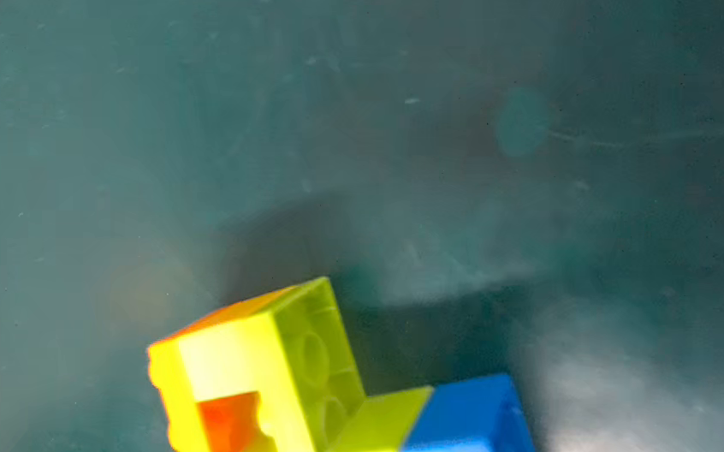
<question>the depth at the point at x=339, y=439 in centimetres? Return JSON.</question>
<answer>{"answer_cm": 13.4}</answer>
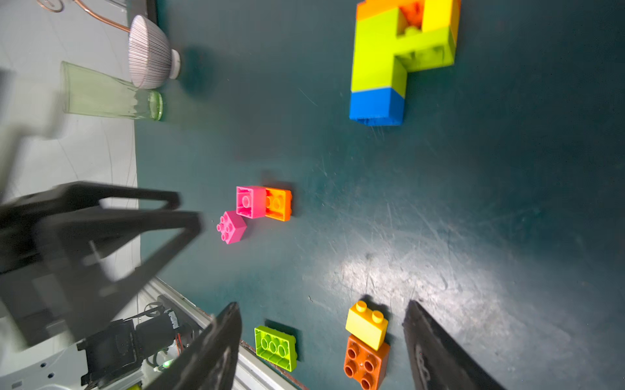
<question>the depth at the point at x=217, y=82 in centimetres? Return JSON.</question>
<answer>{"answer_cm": 35.1}</answer>
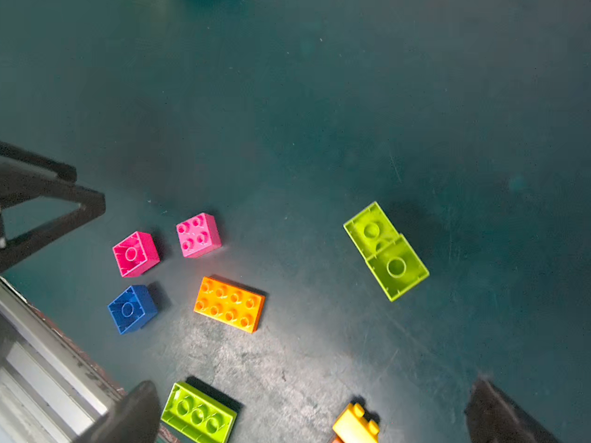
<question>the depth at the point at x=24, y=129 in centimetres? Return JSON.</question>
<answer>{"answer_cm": 43.2}</answer>
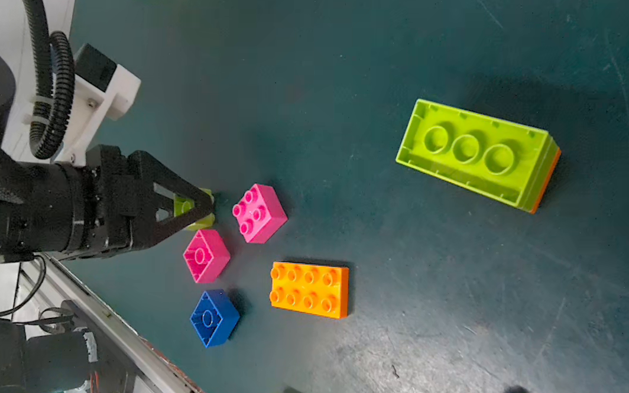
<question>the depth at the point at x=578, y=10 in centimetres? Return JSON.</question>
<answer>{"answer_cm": 21.0}</answer>
